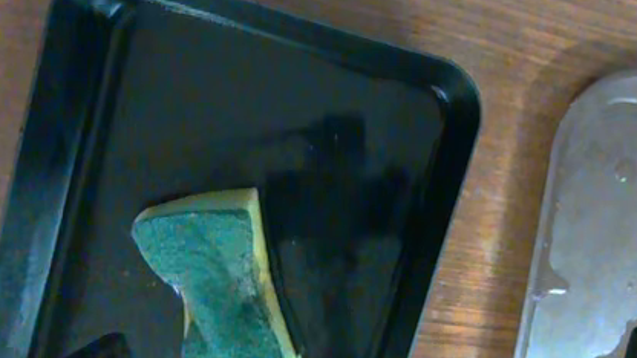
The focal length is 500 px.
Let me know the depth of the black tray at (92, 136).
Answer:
26.4 centimetres
